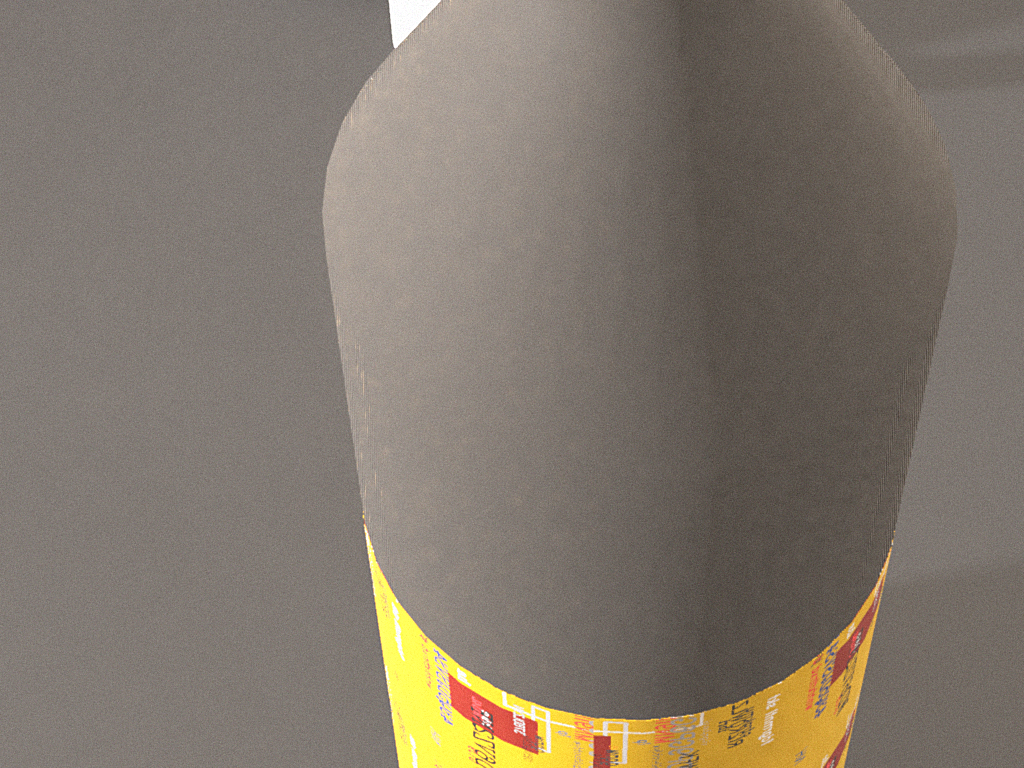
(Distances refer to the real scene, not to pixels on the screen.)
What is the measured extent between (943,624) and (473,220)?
28.4 cm

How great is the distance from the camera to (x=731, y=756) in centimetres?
43.3

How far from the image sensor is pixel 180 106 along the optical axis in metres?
0.670

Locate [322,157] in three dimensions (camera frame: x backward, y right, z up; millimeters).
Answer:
(-661, -47, 56)

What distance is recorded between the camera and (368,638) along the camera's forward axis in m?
0.593

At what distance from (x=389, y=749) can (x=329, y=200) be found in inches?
9.28

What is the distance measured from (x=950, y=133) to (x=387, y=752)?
21.3 cm

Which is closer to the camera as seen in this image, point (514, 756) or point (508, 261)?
point (508, 261)

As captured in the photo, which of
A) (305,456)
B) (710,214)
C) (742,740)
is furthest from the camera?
(305,456)

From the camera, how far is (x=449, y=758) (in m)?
0.459

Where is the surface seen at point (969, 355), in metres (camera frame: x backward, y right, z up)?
(-0.628, 0.108, 0.007)

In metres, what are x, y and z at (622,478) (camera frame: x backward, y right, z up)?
(-0.348, 0.014, -0.012)

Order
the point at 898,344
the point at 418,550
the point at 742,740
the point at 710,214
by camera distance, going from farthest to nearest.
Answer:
the point at 742,740 > the point at 418,550 > the point at 898,344 > the point at 710,214

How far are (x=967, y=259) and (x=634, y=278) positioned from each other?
0.324 m

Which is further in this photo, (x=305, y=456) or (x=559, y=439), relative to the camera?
(x=305, y=456)

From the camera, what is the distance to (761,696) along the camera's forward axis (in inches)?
16.43

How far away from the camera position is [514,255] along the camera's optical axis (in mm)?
336

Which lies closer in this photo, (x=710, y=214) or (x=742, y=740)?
(x=710, y=214)

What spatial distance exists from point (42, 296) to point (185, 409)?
0.159ft

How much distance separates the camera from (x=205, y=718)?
58.4cm

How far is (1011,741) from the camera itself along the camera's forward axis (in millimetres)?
577

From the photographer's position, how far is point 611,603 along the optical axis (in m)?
0.379
